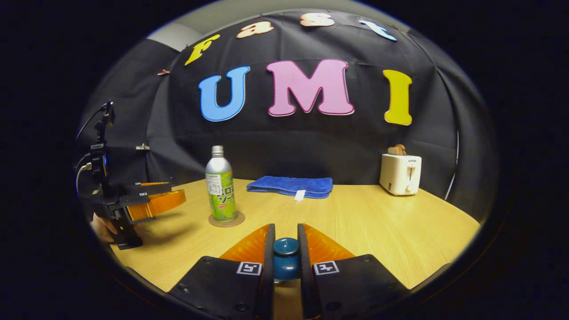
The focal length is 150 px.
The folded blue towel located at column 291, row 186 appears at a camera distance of 607 millimeters.
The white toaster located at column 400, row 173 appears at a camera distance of 389 millimeters.
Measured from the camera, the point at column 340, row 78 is 475 millimeters away.
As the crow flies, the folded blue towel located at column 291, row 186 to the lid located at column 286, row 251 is 519 millimeters.
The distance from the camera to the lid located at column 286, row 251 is 90 millimeters.
